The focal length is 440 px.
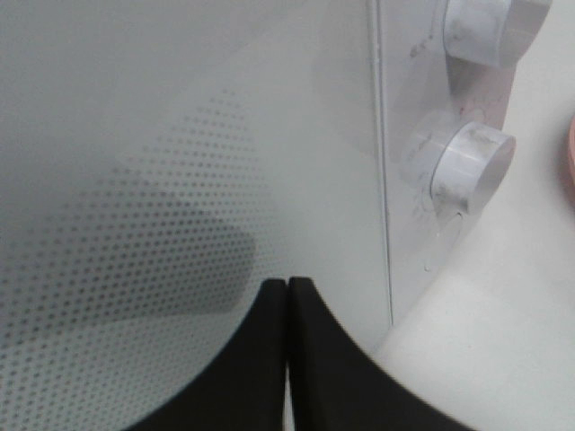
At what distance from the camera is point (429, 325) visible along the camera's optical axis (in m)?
0.256

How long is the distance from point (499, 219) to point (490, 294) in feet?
0.189

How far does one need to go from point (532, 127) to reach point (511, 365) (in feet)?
0.612

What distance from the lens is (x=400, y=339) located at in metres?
0.256

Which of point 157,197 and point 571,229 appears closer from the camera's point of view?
point 157,197

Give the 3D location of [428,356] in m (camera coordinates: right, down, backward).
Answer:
(0.078, 0.088, -0.245)

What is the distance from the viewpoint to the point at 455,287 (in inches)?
10.53

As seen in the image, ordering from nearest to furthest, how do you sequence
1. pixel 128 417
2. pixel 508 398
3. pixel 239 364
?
1. pixel 239 364
2. pixel 128 417
3. pixel 508 398

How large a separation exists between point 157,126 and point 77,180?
2.0 cm

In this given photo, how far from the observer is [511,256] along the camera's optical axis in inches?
10.75

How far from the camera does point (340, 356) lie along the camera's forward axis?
0.080 m

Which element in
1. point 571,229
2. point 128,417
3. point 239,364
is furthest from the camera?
point 571,229

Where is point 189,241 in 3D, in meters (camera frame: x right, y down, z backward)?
(-0.026, 0.012, -0.117)

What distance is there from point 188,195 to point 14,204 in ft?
0.126

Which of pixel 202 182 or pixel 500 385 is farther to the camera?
pixel 500 385

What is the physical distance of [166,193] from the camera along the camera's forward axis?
107 millimetres

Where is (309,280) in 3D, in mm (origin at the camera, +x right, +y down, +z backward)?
(6, 22, -116)

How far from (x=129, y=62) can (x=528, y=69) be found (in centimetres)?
37.9

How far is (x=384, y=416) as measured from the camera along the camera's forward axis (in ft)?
0.199

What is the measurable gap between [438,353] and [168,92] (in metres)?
0.212

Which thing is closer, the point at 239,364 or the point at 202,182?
the point at 239,364

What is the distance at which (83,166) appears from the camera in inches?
3.55

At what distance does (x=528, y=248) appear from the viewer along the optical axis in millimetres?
275
